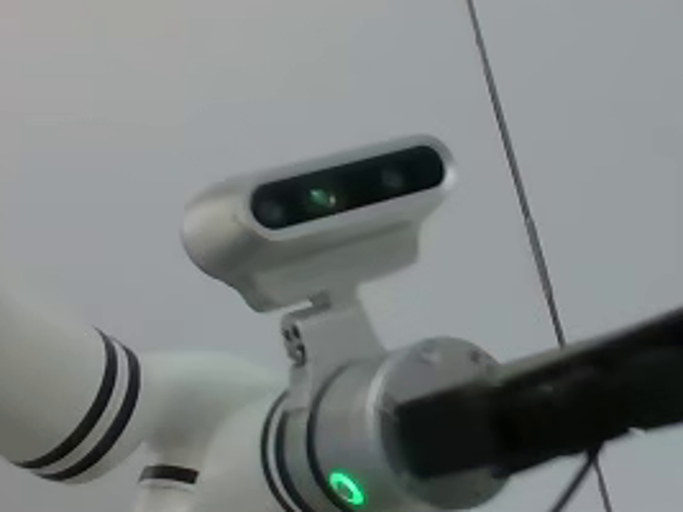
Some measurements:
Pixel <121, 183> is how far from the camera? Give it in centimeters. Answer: Approximately 91.9 cm.
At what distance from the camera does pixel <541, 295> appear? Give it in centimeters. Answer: 91.5 cm or so.
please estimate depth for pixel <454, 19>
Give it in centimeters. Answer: I'd estimate 90.8 cm.
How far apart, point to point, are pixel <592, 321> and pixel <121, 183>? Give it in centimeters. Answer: Roughly 28.6 cm in a straight line.
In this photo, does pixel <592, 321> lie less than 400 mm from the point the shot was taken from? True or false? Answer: false
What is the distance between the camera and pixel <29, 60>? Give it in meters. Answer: That's 0.916 m.
